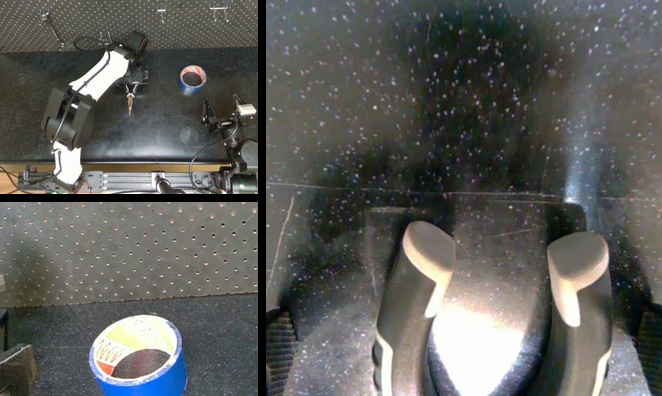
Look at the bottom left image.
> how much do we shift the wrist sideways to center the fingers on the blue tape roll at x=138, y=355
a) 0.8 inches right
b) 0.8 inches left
b)
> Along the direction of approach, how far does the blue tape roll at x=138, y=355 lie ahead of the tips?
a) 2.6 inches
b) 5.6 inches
b)
